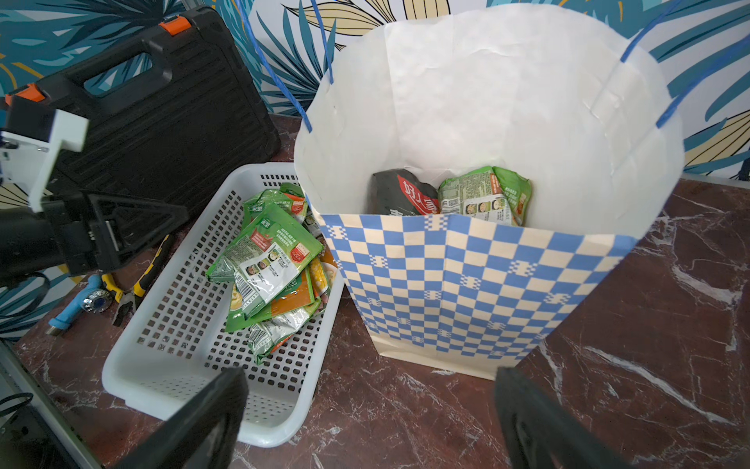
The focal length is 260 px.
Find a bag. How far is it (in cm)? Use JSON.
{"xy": [516, 86], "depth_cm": 30.9}
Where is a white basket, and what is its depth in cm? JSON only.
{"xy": [173, 350], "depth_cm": 39.2}
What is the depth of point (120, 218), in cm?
27.1
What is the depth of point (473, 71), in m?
0.308
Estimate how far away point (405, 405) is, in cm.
32.8
